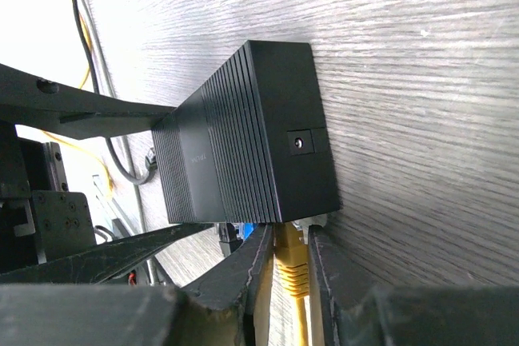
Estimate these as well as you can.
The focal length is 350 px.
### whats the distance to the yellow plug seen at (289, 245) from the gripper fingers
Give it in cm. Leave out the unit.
1.2

